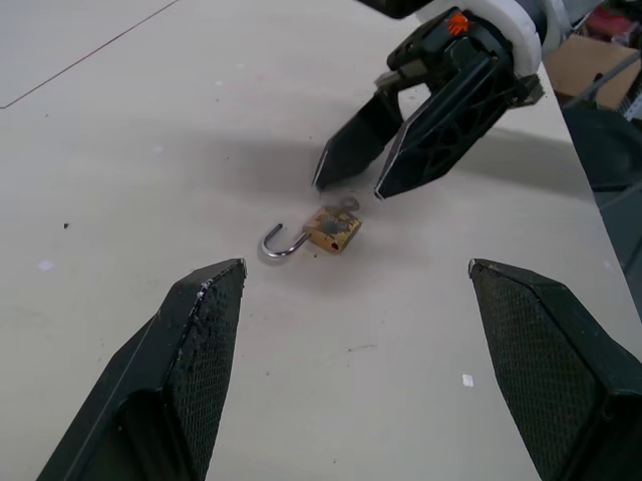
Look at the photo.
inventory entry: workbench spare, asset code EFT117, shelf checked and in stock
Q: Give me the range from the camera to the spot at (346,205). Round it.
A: 22 cm.
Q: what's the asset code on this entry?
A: the asset code is EFT117.
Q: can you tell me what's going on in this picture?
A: a black robot gripper is reaching down near an open brass padlock on a pale tabletop, with another gripper's dark fingers in the foreground.
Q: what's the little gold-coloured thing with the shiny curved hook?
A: an open padlock
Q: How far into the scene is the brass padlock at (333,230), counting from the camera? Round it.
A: 21 cm.
